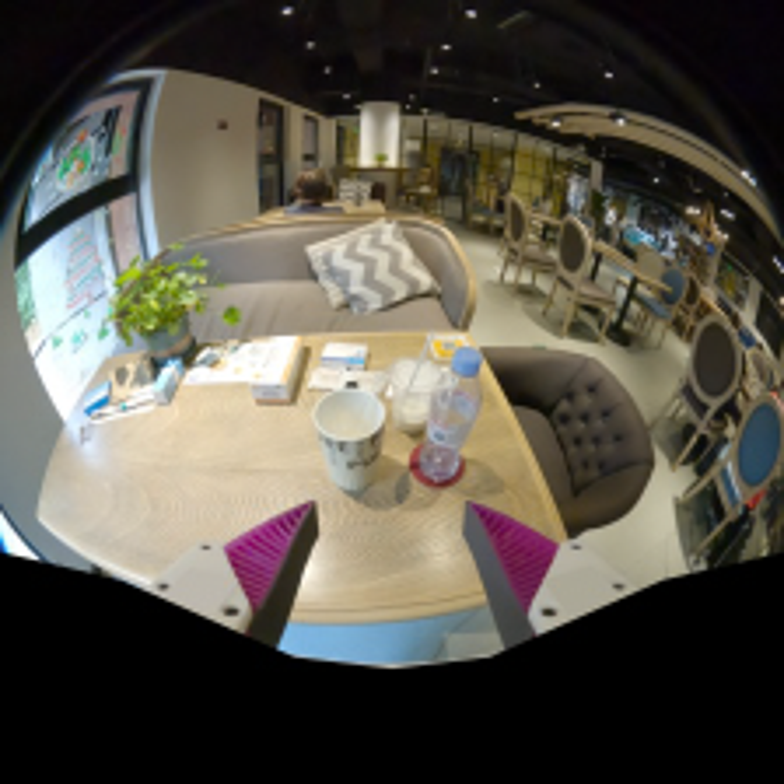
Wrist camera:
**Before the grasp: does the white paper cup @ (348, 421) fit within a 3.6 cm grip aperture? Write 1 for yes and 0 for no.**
0

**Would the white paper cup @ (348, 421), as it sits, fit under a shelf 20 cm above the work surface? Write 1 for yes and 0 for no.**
1

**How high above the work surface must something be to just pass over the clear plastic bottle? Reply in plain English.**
It reaches 22.9 cm.

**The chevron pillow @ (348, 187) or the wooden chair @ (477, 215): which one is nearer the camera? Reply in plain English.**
That would be the chevron pillow.

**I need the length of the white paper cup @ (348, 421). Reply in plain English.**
I'd put the white paper cup @ (348, 421) at 13.8 cm.

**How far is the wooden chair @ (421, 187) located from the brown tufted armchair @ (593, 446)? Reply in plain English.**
It comes to 499.6 cm.

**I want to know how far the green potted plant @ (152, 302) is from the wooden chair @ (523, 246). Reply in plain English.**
Approximately 285.1 cm.

